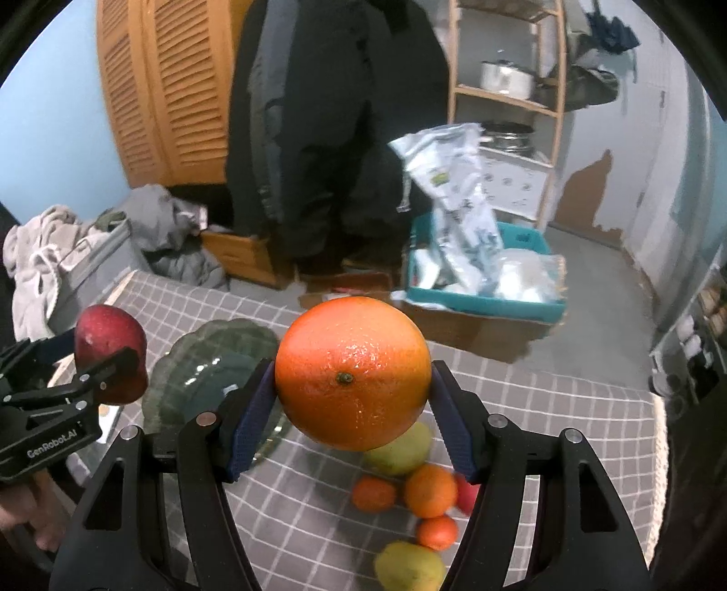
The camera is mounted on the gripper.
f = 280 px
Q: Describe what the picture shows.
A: A black gripper holds an orange citrus fruit above a table with a grey checked cloth, more fruit and a green glass dish, while another gripper at the left holds a red fruit and clothes and shelves stand in the background.
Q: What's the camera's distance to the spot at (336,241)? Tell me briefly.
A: It's about 0.918 m away.
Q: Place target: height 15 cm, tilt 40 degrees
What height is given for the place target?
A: 15 cm
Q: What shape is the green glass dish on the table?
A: Round, with a scalloped edge
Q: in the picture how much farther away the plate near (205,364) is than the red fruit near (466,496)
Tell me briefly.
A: The plate near (205,364) is farther by 0.176 m.
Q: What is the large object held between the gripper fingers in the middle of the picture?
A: It is an orange citrus fruit, like an orange or a grapefruit.
